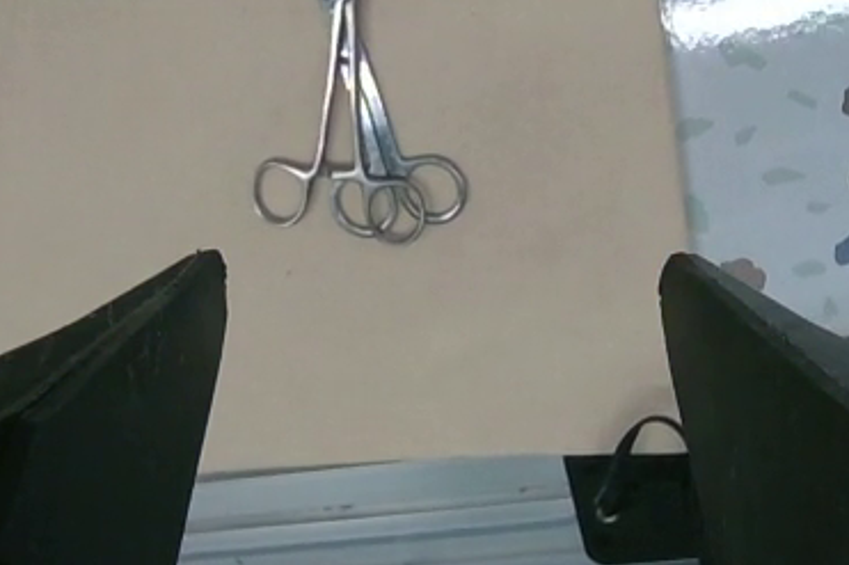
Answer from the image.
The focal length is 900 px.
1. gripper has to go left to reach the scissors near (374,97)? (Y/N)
Y.
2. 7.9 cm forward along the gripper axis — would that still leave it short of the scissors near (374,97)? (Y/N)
Y.
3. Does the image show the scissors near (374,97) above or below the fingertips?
Above.
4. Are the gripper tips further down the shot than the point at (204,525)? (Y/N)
N.
